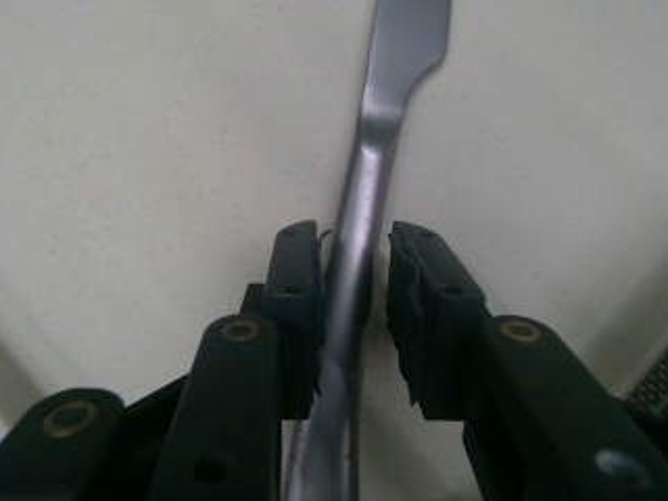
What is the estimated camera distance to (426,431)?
0.331ft

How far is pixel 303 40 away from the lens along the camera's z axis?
0.412 ft

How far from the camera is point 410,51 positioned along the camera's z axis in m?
0.124

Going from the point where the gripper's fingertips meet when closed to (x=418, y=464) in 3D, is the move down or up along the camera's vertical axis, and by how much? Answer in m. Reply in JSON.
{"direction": "down", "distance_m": 0.038}

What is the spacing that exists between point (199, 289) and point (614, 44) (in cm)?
12.8

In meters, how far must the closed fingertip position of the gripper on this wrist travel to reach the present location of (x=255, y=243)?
0.027

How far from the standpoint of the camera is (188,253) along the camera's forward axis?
11.3 cm

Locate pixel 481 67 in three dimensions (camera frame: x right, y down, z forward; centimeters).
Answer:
(4.0, -4.9, 12.3)

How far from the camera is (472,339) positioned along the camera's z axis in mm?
74

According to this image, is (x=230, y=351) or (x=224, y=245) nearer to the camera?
(x=230, y=351)

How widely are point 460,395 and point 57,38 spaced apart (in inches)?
5.52

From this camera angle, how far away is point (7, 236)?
4.49 inches

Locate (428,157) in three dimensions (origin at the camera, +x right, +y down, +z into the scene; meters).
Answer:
(0.024, -0.024, 0.118)

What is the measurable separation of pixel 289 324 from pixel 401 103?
0.242ft

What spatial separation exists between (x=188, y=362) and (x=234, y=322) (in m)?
0.044

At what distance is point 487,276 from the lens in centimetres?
11.1

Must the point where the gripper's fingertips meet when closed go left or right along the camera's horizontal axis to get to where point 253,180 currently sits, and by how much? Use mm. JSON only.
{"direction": "left", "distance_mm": 26}

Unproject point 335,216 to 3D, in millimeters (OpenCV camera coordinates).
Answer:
(0, -8, 106)

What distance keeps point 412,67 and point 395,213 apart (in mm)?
44

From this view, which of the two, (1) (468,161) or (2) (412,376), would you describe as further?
(1) (468,161)

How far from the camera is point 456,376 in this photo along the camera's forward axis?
0.250 ft

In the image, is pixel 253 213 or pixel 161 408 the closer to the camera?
pixel 161 408

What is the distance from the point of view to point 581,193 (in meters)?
0.116

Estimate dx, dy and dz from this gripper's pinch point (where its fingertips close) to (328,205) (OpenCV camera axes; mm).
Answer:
(-6, -20, 0)

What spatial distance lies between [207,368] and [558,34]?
0.414ft
